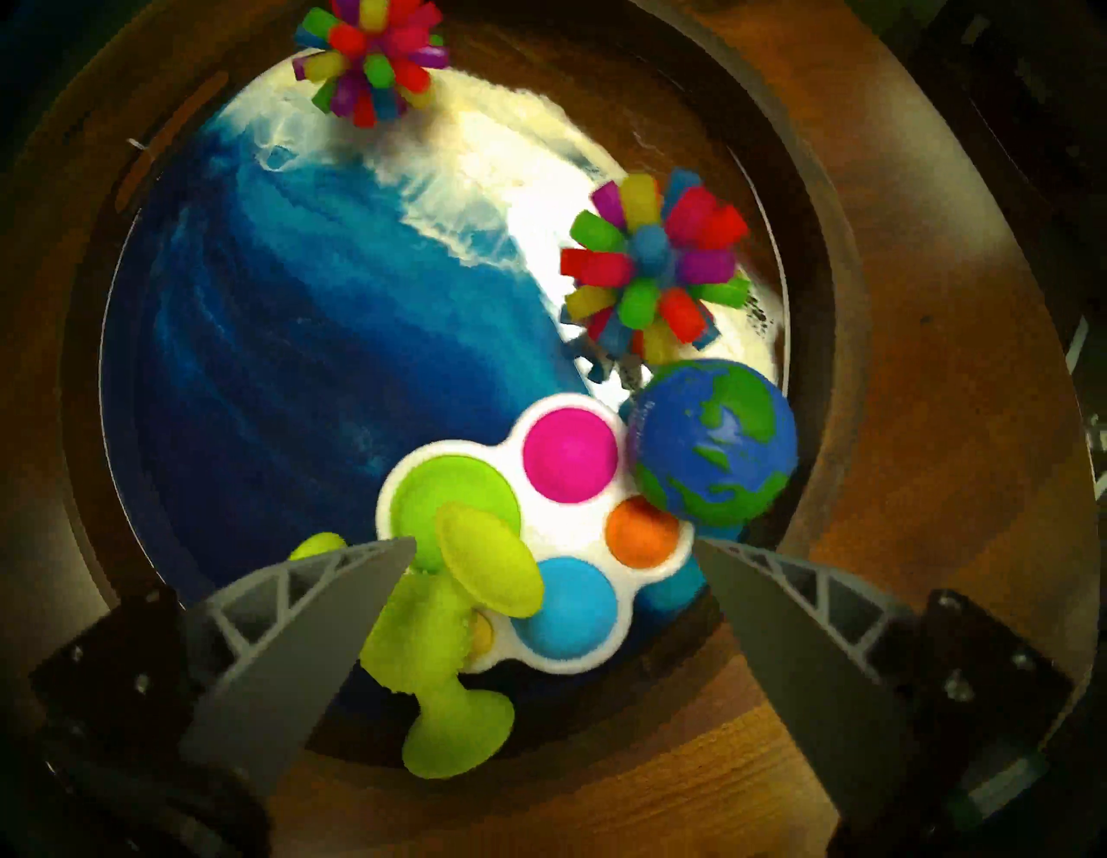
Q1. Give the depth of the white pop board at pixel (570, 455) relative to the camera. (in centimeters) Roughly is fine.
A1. Approx. 19 cm.

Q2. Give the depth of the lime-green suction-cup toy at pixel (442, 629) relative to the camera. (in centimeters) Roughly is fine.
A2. Approx. 15 cm.

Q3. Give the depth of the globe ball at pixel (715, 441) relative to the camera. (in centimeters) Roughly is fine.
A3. Approx. 13 cm.

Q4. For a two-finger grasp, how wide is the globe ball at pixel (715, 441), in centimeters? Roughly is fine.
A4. Approx. 6 cm.

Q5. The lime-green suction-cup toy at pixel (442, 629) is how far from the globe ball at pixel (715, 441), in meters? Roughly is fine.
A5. Approx. 0.11 m.

